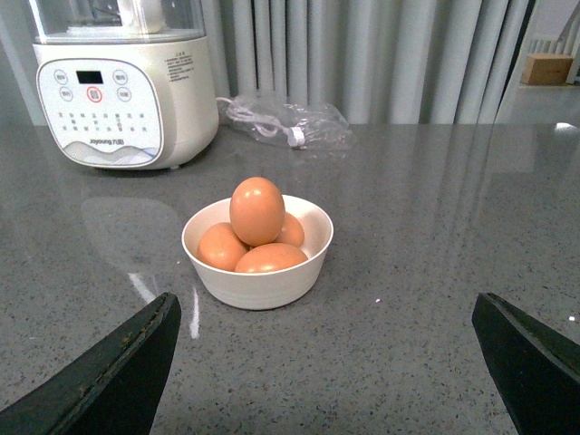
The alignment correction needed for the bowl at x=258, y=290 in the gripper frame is 3.1 cm left and 9.7 cm down.
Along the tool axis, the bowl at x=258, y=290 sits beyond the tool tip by 11.7 cm.
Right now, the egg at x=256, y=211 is 16.9 cm from the gripper tips.
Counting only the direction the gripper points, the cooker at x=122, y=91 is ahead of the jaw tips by 36.6 cm.
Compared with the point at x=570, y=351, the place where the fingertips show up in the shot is higher.
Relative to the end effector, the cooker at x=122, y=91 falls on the left.
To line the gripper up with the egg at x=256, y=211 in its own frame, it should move 3.4 cm left and 5.6 cm down.
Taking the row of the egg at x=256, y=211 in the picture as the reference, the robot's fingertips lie below it.
